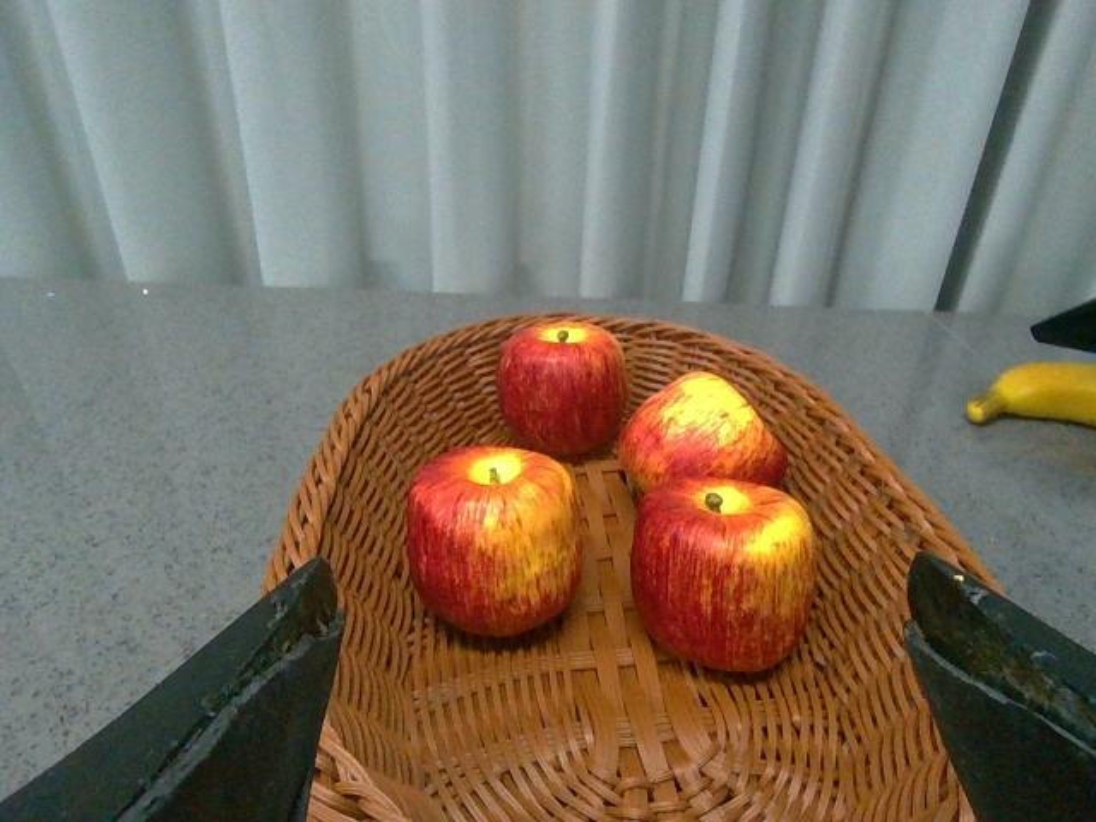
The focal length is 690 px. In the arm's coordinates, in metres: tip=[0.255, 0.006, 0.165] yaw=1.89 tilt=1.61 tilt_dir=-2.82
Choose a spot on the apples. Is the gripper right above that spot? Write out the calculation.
Apples: pixel (494, 536)
Where the gripper would land: below the picture
Gap right in the picture ≈ -0.026 m
Gap up in the picture ≈ 0.107 m
Picture right, in the arm's axes = (cos(yaw), sin(yaw)) = (cos(1.89), sin(1.89)) = (-0.314, 0.949)
Picture up, in the arm's axes = (-sin(yaw), cos(yaw)) = (-0.949, -0.314)
Move = gap right × picture right + gap up × picture up = -0.026 × (-0.314, 0.949) + 0.107 × (-0.949, -0.314) = (-0.093, -0.058) m
Target = tip + move = (0.255, 0.006) + (-0.093, -0.058) = (0.162, -0.052) m
Length of the move = √((-0.093)² + (-0.058)²) = 0.110 m
Lined up (within 0.02 m)? 0.110 ≥ 0.02, so no
